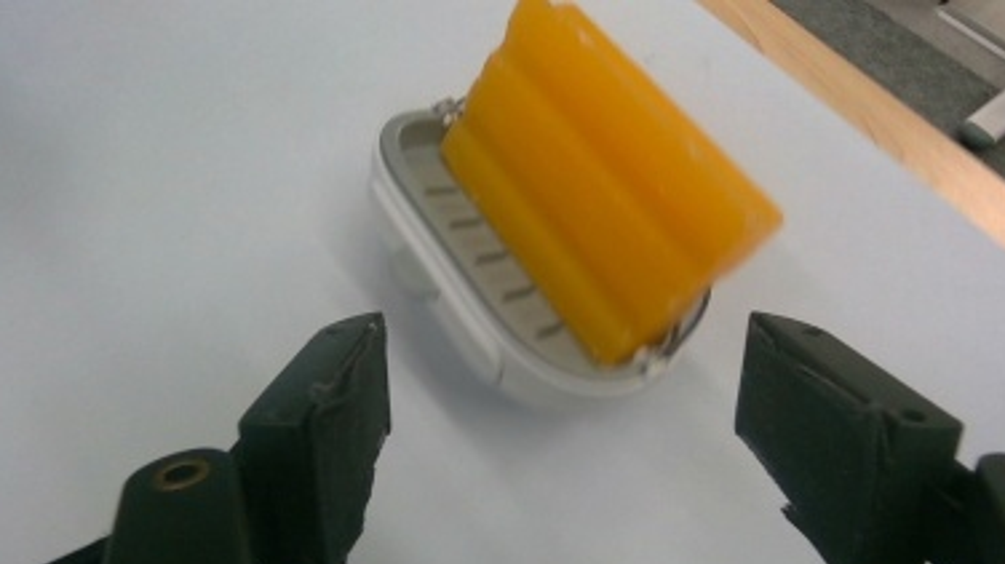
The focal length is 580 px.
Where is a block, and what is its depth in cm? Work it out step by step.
Position in the image: (605, 201)
Endpoints: (511, 246), (667, 96)
Size in pixels = √((667 - 511)² + (246 - 96)²) = 216 px
Actual size ≈ 7.1 cm
Depth = focal length · actual size / size in pixels = 580 · 7.1 / 216 = 19.1 cm
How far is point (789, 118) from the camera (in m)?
0.29
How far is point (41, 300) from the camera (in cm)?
22.9
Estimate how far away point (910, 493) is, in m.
0.07
